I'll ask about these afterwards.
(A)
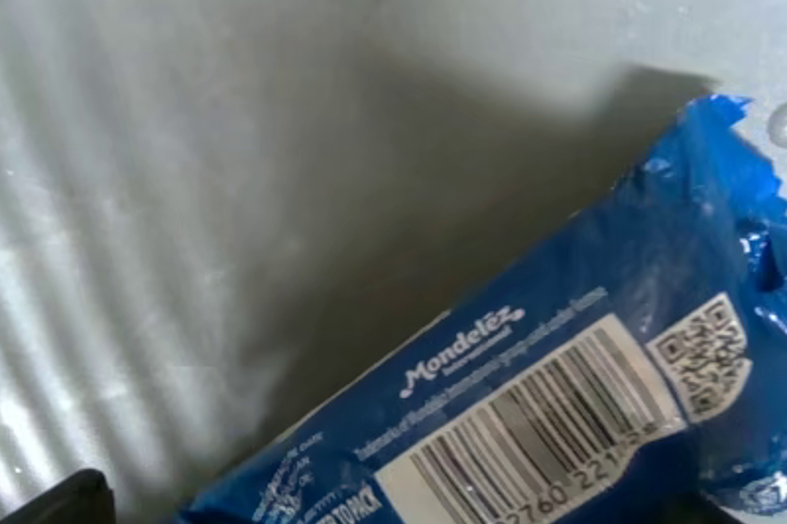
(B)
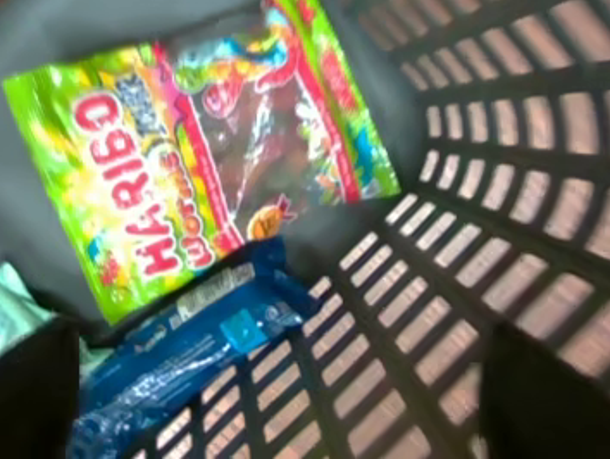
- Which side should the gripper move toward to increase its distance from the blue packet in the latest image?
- right
